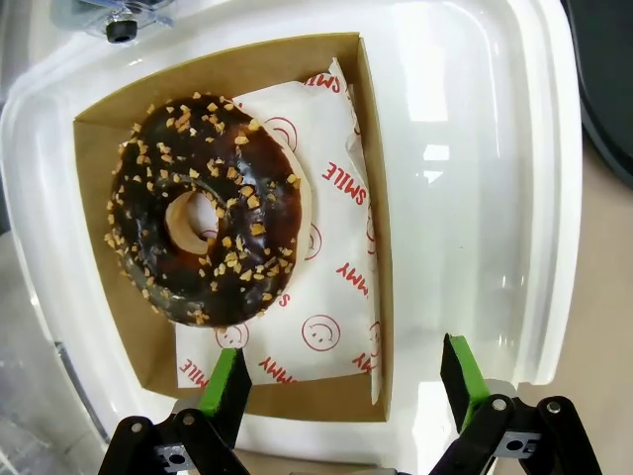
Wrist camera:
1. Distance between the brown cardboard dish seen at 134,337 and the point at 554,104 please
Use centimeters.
20.6 centimetres
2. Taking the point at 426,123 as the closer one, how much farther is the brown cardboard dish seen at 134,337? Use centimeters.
3.5 centimetres
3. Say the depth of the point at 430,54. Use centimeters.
11.5 centimetres
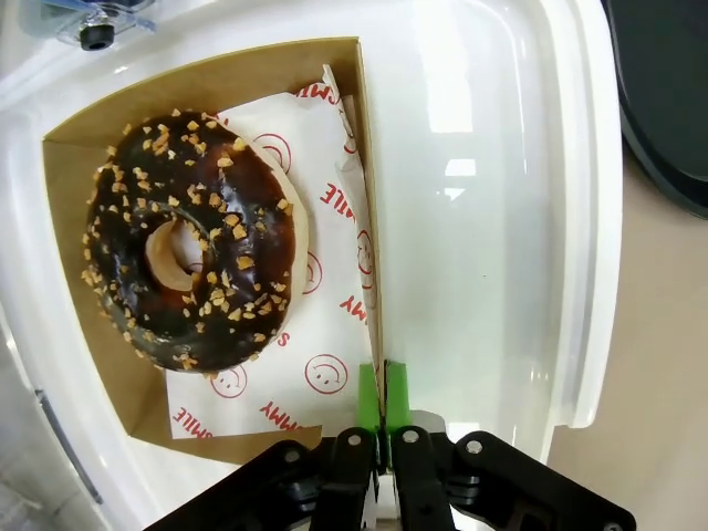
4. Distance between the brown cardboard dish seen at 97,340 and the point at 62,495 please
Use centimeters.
16.2 centimetres
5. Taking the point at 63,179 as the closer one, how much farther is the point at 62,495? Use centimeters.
6.4 centimetres
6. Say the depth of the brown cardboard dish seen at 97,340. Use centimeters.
14.3 centimetres
